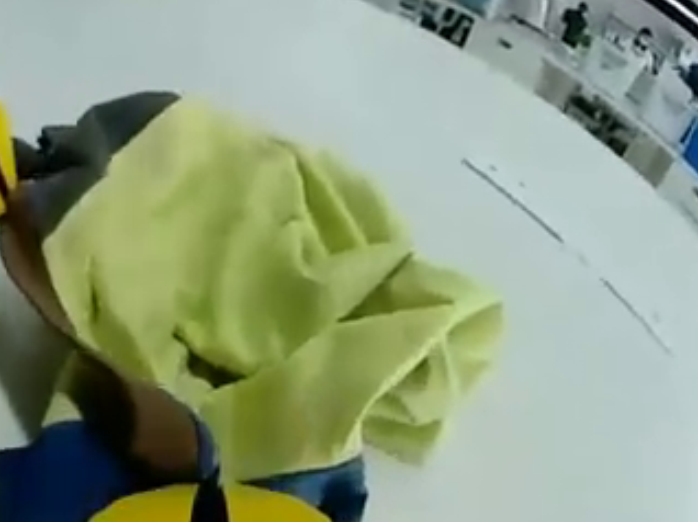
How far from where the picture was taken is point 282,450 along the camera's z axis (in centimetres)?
11.9

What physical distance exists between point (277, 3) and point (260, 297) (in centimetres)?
74.9

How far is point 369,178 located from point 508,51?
2.09 m

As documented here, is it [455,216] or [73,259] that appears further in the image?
[455,216]

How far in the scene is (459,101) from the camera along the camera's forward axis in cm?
61.1

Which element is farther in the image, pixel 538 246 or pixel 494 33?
pixel 494 33

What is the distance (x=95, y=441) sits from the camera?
0.393 feet

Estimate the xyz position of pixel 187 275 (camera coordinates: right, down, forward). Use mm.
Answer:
(-72, 6, 200)

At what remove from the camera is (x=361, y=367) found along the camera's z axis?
12.6 cm

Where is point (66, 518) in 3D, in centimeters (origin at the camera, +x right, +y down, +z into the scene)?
(-7.6, 7.6, 10.1)

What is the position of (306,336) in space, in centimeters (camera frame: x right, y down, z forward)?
(-1.4, 2.6, 15.8)

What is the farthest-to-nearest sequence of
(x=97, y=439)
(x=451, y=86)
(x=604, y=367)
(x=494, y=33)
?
(x=494, y=33)
(x=451, y=86)
(x=604, y=367)
(x=97, y=439)

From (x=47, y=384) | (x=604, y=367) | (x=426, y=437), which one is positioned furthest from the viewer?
(x=604, y=367)

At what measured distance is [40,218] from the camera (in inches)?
5.95

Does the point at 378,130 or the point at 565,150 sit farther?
the point at 565,150

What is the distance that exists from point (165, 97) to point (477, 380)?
0.724 feet

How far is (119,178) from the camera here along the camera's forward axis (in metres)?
0.20

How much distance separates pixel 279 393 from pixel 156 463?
4.1 cm

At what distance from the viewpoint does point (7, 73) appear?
12.55 inches

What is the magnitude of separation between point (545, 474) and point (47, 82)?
465 mm

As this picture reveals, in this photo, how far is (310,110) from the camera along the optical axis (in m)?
0.42

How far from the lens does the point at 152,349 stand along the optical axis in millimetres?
165

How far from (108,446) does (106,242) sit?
9.5 centimetres
